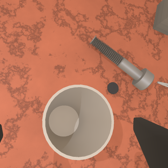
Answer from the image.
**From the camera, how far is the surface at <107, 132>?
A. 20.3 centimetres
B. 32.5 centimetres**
A.

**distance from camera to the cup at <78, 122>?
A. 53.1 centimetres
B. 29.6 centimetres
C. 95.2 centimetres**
B.

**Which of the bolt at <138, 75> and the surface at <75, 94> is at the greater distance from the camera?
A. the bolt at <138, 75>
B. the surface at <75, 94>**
A.

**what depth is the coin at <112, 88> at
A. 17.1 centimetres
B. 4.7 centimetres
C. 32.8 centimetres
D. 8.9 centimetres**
C.

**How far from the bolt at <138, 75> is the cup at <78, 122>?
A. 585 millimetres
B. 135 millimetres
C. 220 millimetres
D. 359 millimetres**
B.

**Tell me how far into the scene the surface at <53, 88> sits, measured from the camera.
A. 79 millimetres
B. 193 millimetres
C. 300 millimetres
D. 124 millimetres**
C.

